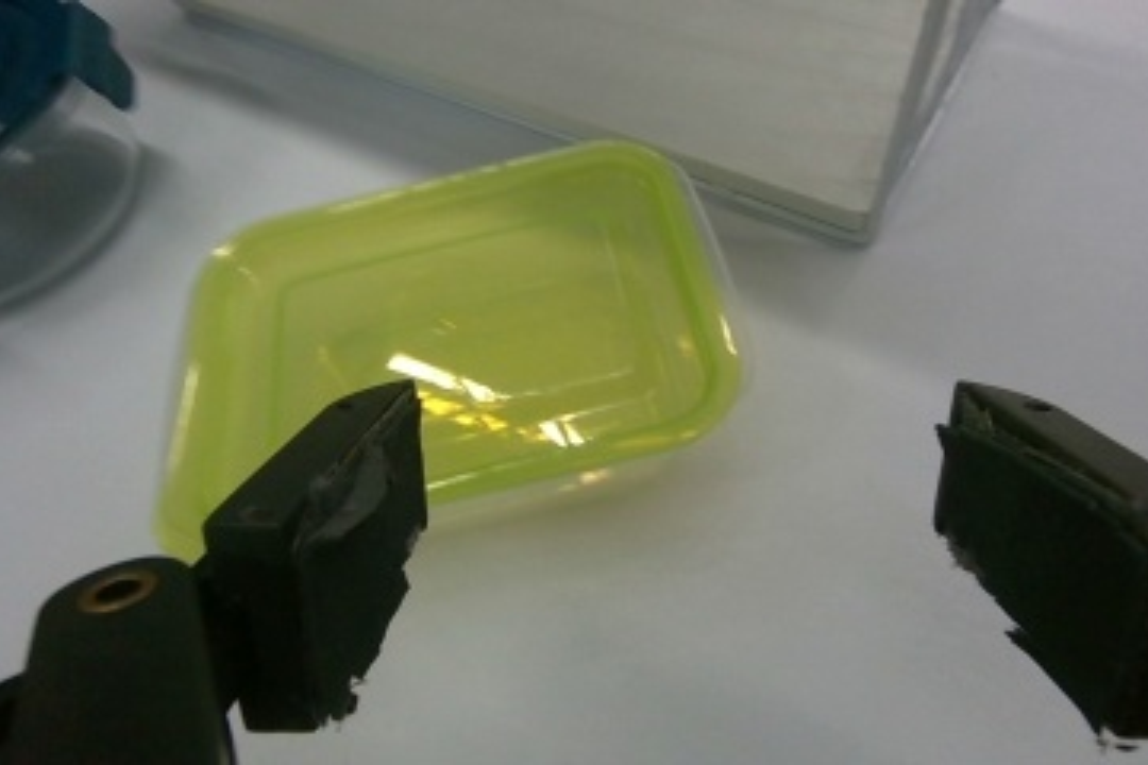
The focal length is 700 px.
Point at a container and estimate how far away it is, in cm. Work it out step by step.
Position in the image: (515, 282)
Edges: (176, 415), (724, 283)
Apparent size = √((724 - 176)² + (415 - 283)²) = 564 px
Real size ≈ 15.3 cm
Distance = focal length · real size / apparent size = 700 · 15.3 / 564 = 19.0 cm
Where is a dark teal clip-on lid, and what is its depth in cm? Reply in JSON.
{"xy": [23, 43], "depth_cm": 26.0}
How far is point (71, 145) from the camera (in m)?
0.336
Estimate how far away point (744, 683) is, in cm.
18.8
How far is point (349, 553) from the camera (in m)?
0.073
